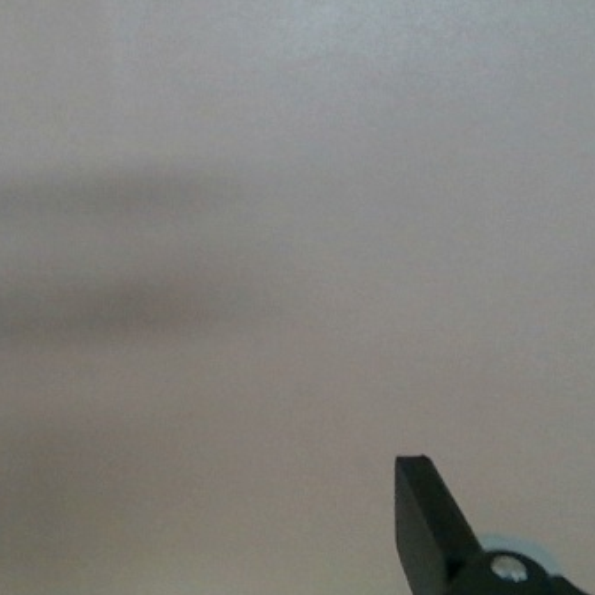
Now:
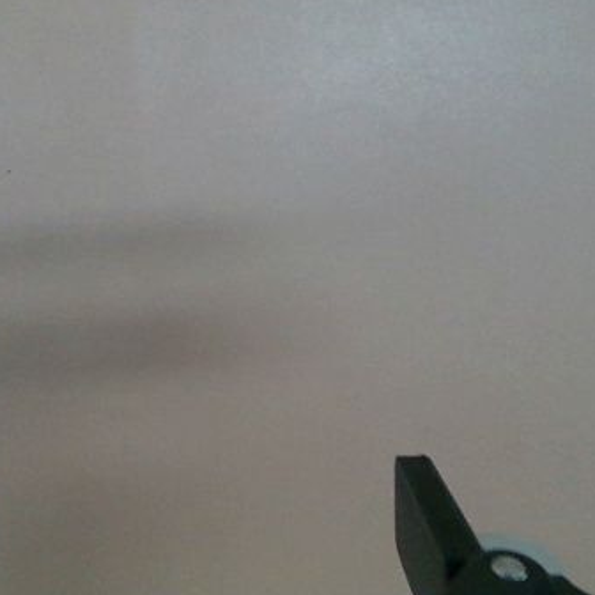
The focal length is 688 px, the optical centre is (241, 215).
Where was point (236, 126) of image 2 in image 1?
[211, 74]
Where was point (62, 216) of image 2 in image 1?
[28, 166]
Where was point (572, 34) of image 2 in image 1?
out of view
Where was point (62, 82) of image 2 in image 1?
[28, 24]
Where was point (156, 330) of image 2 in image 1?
[126, 284]
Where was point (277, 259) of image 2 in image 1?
[251, 213]
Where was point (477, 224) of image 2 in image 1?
[455, 179]
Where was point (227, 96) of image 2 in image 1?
[202, 42]
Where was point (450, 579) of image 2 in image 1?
on the gripper
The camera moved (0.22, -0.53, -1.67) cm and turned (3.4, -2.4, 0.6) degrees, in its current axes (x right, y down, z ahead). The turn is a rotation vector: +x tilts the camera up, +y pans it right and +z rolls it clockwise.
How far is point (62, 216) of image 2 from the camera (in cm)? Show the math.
Match in image 1: (28, 166)
Lens distortion: small
With the camera's turn undone = (28, 166) rotated by (-3.4, 2.4, -0.6) degrees = (59, 209)
Shift in y = 209 - 216 = -7 px, too small to triangulate
Estimated depth ≈ 56.9 cm
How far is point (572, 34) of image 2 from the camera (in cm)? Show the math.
Match in image 1: out of view, so can't triangulate
Estimated depth ≈ 53.5 cm
